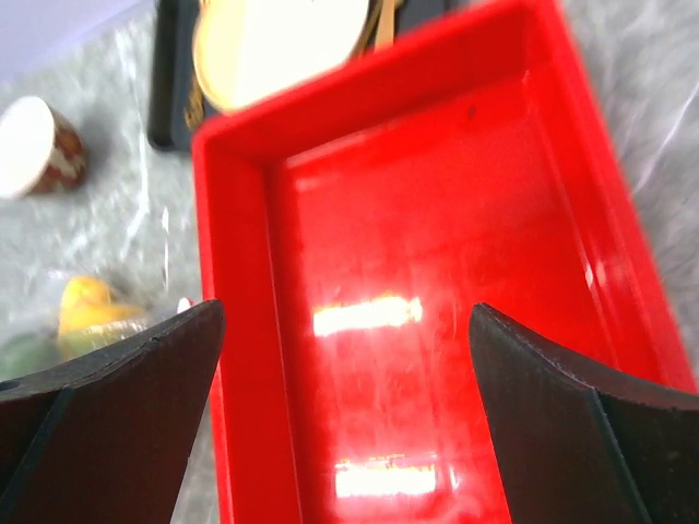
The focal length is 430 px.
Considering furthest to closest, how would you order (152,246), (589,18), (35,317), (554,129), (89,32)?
(89,32), (35,317), (152,246), (589,18), (554,129)

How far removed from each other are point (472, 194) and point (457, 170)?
24 mm

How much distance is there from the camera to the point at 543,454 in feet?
0.29

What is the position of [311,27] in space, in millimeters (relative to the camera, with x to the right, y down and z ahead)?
(-46, -230, 423)

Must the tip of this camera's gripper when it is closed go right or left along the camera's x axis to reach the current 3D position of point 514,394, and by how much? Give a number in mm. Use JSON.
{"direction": "right", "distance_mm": 44}

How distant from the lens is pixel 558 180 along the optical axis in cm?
31.4

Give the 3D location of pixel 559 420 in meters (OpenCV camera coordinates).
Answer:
(0.038, 0.031, 0.081)

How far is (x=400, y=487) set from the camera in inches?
12.60

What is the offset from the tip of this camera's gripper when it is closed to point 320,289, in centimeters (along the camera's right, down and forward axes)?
(-2.7, 0.8, 22.5)

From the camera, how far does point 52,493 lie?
0.233 feet

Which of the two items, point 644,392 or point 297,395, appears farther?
point 297,395

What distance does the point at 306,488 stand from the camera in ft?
1.13

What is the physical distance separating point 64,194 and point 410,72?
47.3 cm

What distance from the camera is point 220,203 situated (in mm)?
357

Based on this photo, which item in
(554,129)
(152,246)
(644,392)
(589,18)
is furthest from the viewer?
(152,246)

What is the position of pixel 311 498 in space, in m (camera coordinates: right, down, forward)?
(-0.037, 0.192, 0.343)

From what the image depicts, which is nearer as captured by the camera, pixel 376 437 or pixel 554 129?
pixel 554 129

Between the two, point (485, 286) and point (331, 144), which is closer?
point (485, 286)

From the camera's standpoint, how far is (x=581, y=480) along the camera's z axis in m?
0.07

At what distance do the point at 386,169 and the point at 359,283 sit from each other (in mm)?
101

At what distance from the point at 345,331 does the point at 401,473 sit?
116mm

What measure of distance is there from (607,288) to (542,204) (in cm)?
7.6

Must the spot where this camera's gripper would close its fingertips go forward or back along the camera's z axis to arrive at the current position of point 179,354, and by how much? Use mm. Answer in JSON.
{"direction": "back", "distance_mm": 33}

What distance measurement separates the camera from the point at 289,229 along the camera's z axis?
0.40 m

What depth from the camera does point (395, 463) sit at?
0.32 metres

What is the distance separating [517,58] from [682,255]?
180 mm

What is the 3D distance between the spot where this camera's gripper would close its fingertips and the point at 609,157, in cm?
18.8
